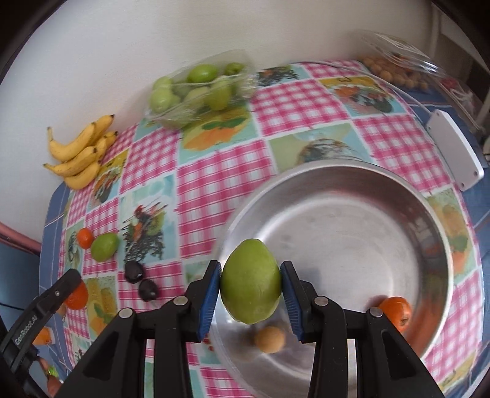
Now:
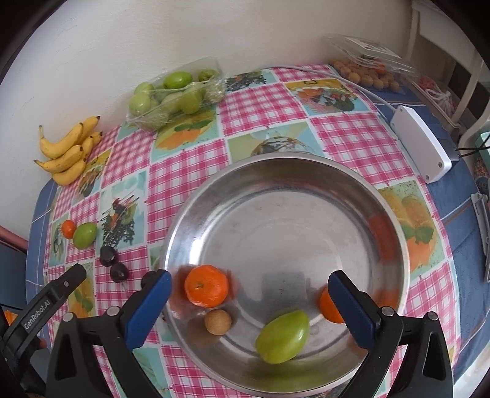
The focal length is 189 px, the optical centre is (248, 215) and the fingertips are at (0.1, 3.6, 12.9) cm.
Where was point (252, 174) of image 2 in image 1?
[305, 183]
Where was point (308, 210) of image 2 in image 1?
[361, 222]
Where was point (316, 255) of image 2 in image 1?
[370, 269]
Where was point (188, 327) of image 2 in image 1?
[235, 346]
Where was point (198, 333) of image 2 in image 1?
[246, 352]
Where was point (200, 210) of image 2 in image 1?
[249, 222]
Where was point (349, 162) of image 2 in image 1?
[395, 169]
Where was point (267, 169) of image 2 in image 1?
[321, 178]
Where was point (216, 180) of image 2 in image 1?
[267, 189]
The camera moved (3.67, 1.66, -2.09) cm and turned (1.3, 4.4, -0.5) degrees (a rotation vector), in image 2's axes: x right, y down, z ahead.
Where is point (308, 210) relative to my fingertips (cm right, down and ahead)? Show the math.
Match in image 1: (361, 222)
Lens distortion: too large to triangulate
Estimated depth ≈ 19.1 cm
Right of the camera ≈ 6.3 cm
Down from the camera ≈ -0.6 cm
From the fingertips = (right, down, depth) - fingertips = (6.3, -0.6, 19.1) - (0.1, 3.6, 12.9) = (6.2, -4.2, 6.2) cm
Is that point where the fingertips would close? no
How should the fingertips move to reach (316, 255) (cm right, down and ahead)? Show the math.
Match in image 1: (370, 269)
Lens distortion: too large to triangulate
Estimated depth ≈ 17.5 cm
Right of the camera ≈ 6.7 cm
Down from the camera ≈ 3.9 cm
From the fingertips = (right, down, depth) - fingertips = (6.7, 3.9, 17.5) - (0.1, 3.6, 12.9) = (6.6, 0.3, 4.6) cm
Is that point where the fingertips would close? no
